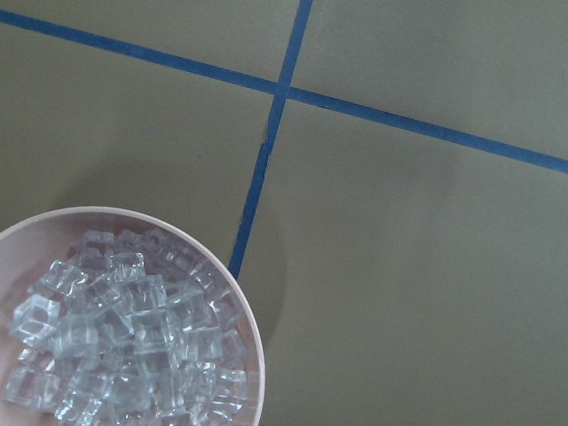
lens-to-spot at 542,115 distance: 333 mm.
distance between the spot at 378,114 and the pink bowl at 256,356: 209 mm.
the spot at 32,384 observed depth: 284 mm.
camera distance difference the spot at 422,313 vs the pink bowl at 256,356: 94 mm.
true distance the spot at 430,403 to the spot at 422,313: 75 mm.
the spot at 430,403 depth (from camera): 339 mm.
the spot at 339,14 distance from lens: 332 mm.
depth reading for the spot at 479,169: 334 mm.
